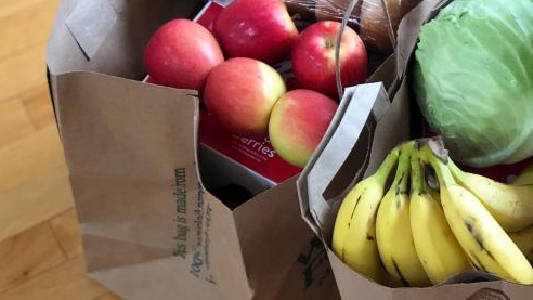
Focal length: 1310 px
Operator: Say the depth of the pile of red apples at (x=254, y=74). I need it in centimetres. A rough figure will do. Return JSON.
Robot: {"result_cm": 125}
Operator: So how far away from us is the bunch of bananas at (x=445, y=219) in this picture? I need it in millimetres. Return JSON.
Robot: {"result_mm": 1085}
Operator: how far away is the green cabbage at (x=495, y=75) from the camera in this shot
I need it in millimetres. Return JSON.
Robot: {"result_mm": 1150}
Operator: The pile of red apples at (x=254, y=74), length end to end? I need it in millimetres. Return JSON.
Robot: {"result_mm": 211}
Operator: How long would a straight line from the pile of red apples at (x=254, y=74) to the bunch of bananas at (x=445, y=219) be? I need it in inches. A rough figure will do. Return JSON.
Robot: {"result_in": 11}
